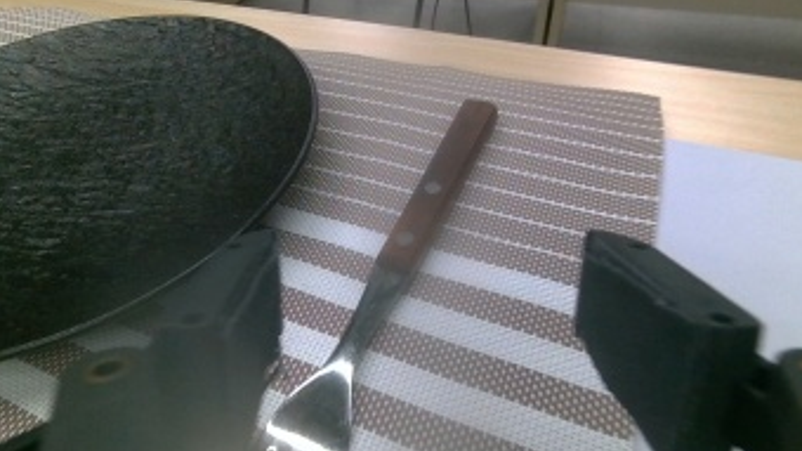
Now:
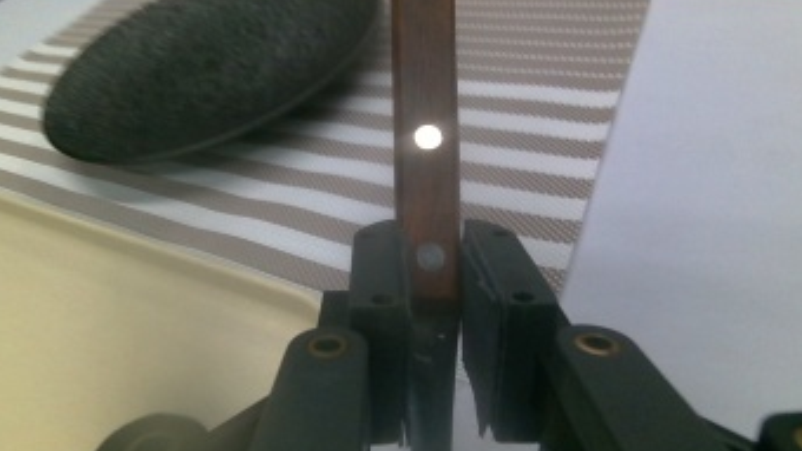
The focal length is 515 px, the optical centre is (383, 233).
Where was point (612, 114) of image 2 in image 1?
hidden
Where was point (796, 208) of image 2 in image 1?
out of view
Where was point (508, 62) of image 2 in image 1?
[483, 211]
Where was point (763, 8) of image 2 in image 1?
[800, 175]
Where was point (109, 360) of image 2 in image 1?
out of view
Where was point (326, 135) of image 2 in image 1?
hidden
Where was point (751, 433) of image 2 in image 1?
out of view
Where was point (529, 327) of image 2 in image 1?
on the gripper
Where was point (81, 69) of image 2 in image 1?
out of view
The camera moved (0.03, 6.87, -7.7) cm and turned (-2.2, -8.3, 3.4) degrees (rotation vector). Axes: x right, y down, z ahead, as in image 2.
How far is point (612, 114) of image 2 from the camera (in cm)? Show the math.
Match in image 1: hidden, so can't triangulate
Estimated depth ≈ 21.8 cm
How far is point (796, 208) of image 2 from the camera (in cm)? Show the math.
Match in image 1: out of view, so can't triangulate
Estimated depth ≈ 16.9 cm
